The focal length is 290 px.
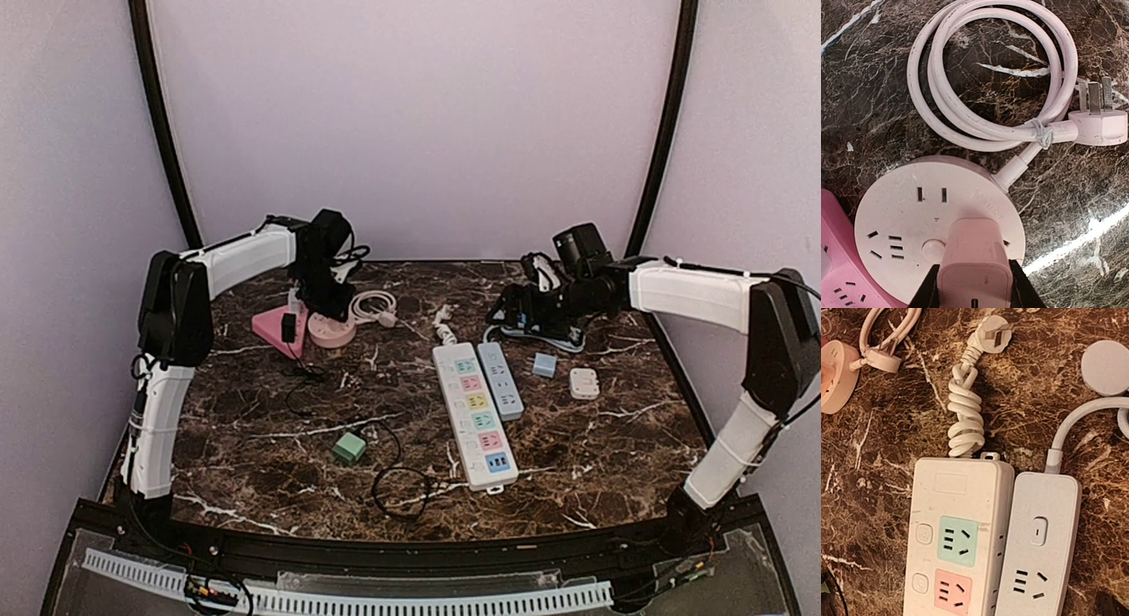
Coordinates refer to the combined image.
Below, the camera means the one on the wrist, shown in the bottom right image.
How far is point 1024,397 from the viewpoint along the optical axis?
0.230 metres

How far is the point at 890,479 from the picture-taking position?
29.3cm

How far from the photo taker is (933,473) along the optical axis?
8.92 inches

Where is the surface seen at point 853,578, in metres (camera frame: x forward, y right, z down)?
(0.307, -0.142, 0.137)

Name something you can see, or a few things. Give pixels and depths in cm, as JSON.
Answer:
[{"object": "white power strip", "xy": [953, 559], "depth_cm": 20.9}]

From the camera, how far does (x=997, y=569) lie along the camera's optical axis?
0.647 feet

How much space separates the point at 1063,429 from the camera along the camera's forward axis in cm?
19.2

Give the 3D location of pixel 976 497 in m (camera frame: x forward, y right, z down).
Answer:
(0.205, 0.001, 0.025)

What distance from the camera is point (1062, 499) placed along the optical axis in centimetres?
17.8

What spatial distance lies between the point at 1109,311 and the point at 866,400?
0.277 m

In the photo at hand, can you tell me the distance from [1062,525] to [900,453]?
180 mm

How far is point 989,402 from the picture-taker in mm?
246

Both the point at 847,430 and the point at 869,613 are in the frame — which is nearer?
the point at 869,613

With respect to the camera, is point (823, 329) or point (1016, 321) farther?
point (823, 329)

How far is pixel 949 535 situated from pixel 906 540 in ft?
0.261

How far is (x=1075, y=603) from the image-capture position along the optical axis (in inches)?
7.40

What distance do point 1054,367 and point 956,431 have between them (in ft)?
0.307

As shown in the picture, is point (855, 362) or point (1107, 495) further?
point (855, 362)
